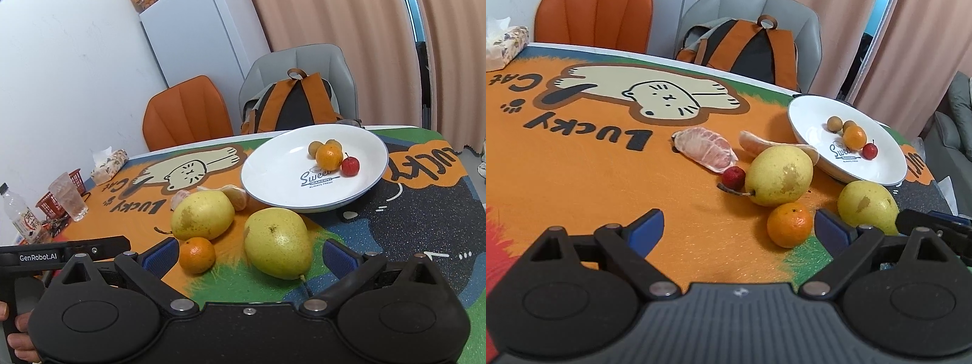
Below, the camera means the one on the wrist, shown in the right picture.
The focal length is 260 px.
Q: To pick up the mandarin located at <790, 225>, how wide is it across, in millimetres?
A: 44 mm, roughly.
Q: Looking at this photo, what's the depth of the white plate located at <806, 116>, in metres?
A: That's 0.405 m.
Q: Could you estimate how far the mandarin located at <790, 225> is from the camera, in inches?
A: 8.8 in from the camera.
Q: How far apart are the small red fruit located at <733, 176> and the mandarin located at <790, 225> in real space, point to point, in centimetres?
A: Roughly 7.9 cm.
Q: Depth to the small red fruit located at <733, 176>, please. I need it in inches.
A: About 10.6 in.
